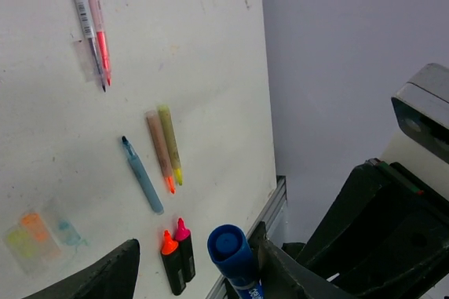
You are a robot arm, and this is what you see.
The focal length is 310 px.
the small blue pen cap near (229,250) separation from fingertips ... 2.5 cm
